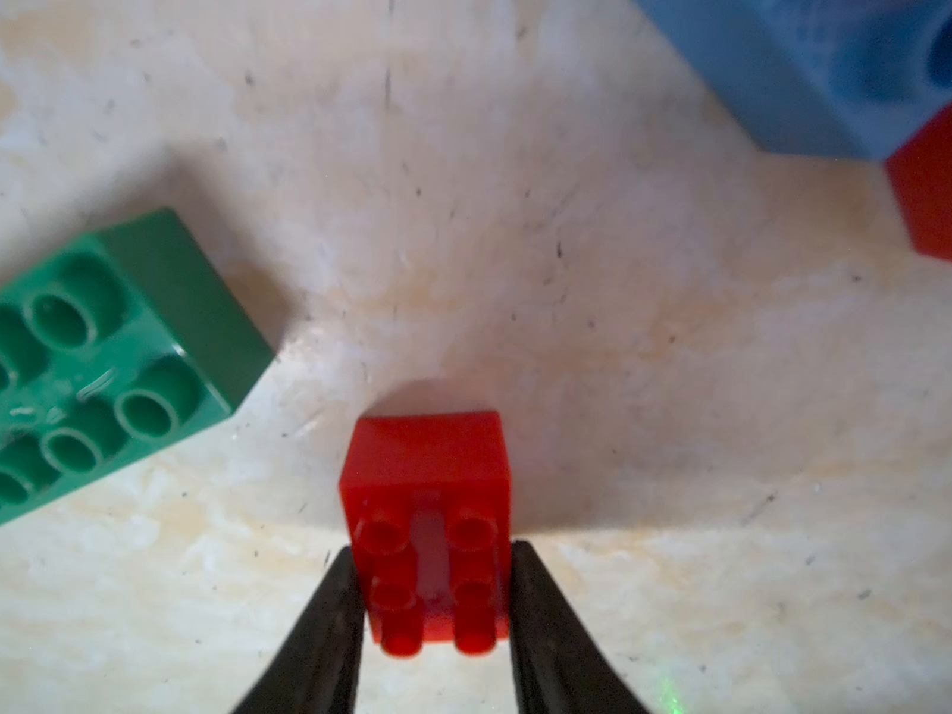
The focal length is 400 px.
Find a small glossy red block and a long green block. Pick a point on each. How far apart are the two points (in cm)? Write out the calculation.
Small glossy red block: at (425, 479), depth ≈ 7.3 cm
Long green block: at (112, 353), depth ≈ 6.2 cm
Difference in the image plane ≈ 5.3 cm
Depth difference = 7.3 - 6.2 = 1.1 cm
Distance = √(difference in the image plane² + depth difference²) = √(5.3² + 1.1²) = 5.4 cm
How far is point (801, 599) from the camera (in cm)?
11.9
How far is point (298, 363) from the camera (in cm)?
8.5
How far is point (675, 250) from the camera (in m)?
0.075
